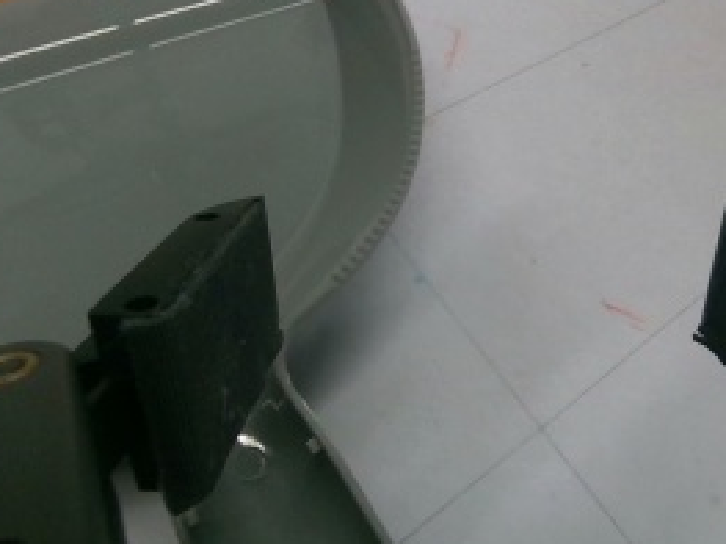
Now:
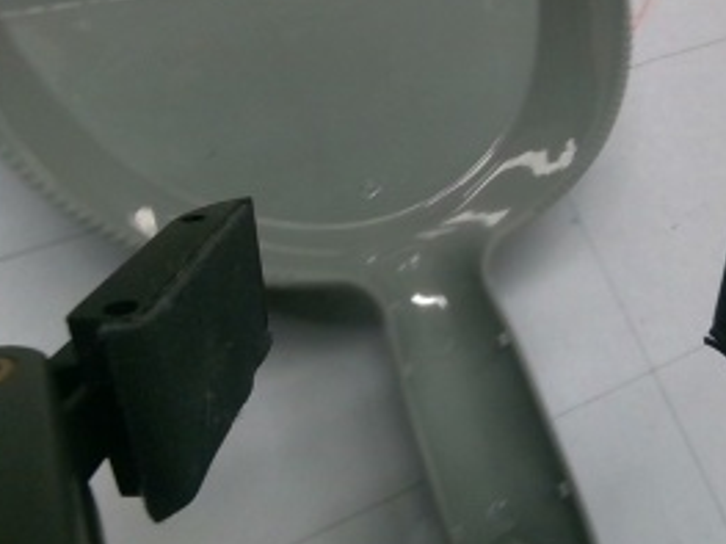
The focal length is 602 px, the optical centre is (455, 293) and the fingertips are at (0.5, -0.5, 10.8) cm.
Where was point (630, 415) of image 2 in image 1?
[525, 488]
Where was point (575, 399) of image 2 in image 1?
[456, 484]
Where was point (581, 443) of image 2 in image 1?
[471, 538]
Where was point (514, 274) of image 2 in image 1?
[354, 357]
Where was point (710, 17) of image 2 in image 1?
[527, 41]
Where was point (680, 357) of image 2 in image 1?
[569, 405]
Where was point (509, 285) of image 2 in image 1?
[343, 373]
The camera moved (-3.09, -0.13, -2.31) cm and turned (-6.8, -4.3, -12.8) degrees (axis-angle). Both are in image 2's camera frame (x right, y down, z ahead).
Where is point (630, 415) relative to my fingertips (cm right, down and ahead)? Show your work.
Same point in image 1: (525, 488)
Lens distortion: small
With the camera's turn undone = (525, 488) rotated by (6.8, 4.3, 12.8) degrees = (532, 429)
Disparity in x = 532 - 630 = -98 px
Pixels from centre = 532 - 455 = 77 px
Depth = (focal length * move right - pixels from centre * move ahead) / disparity = (602 * (-3.09) - 77 * (-2.31)) / (-98) = (-1860.18 - (-177.87)) / (-98) = -1682.31 / (-98) = 17.2 cm
Right of the camera = (x - centre x) * depth / focal length = (630 - 455) * 17.2 / 602 = 5.0 cm
Down from the camera = (y - centre y) * depth / focal length = (415 - 293) * 17.2 / 602 = 3.5 cm
From the fingertips = (right, down, depth) - fingertips = (5.0, 3.5, 17.2) - (0.5, -0.5, 10.8) = (4.5, 4.0, 6.4) cm
Between the fingers? no
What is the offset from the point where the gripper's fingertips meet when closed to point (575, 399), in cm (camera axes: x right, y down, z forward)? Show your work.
Same point in image 1: (456, 484)
Lens distortion: small
With the camera's turn undone = (456, 484) rotated by (6.8, 4.3, 12.8) degrees = (467, 409)
Disparity in x = 467 - 575 = -108 px
Pixels from centre = 467 - 455 = 12 px
Depth = (focal length * move right - pixels from centre * move ahead) / disparity = (602 * (-3.09) - 12 * (-2.31)) / (-108) = (-1860.18 - (-27.72)) / (-108) = -1832.46 / (-108) = 17.0 cm
Right of the camera = (x - centre x) * depth / focal length = (575 - 455) * 17.0 / 602 = 3.4 cm
Down from the camera = (y - centre y) * depth / focal length = (399 - 293) * 17.0 / 602 = 3.0 cm
From the fingertips = (right, down, depth) - fingertips = (3.4, 3.0, 17.0) - (0.5, -0.5, 10.8) = (2.9, 3.5, 6.2) cm
Between the fingers? no
